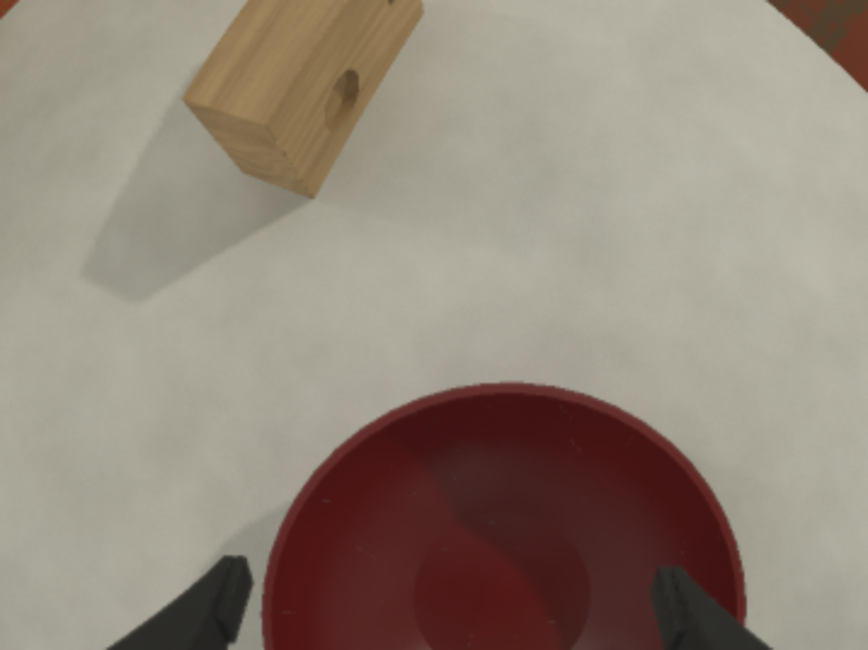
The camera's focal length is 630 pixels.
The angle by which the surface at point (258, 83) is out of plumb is 90°.
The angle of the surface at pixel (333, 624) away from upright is 44°.
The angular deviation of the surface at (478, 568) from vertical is 90°.
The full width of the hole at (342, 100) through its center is 2 cm.
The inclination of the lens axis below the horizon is 78°.
